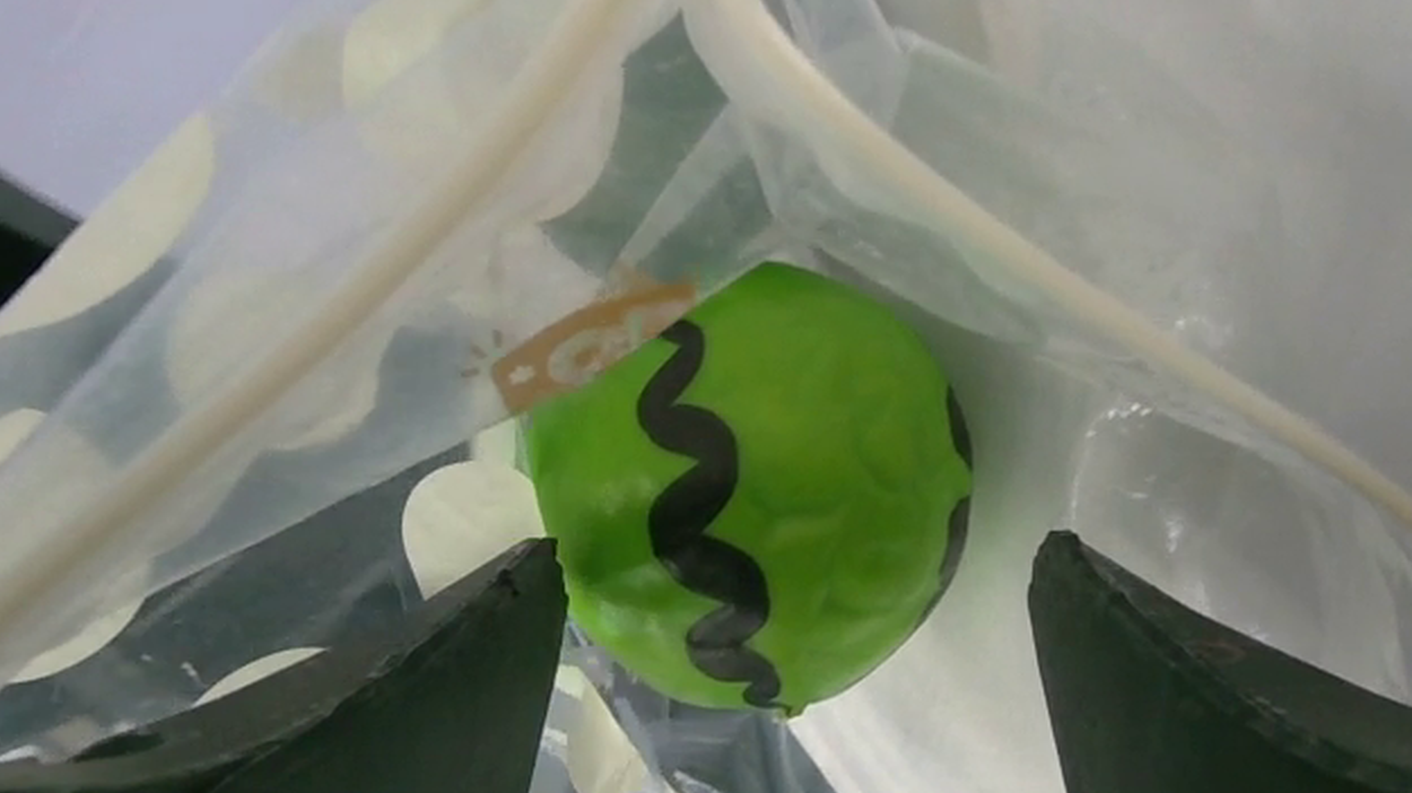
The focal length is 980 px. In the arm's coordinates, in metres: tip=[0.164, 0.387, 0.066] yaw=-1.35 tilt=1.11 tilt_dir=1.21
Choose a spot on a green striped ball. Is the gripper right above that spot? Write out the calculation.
Green striped ball: pixel (751, 484)
Going straight down, the gripper lands at: (784, 548)
Gap right in the picture ≈ 0.003 m
Gap up in the picture ≈ 0.014 m
Picture right, in the arm's axes = (cos(yaw), sin(yaw)) = (cos(-1.35), sin(-1.35)) = (0.219, -0.976)
Picture up, in the arm's axes = (-sin(yaw), cos(yaw)) = (0.976, 0.219)
Move = gap right × picture right + gap up × picture up = 0.003 × (0.219, -0.976) + 0.014 × (0.976, 0.219) = (0.014, 0.000) m
New position = tip + move = (0.164, 0.387) + (0.014, 0.000) = (0.178, 0.387) m
Distance to move = √(0.014² + 0.000²) = 0.014 m
Lined up (within 0.02 m)? 0.014 < 0.02, so yes
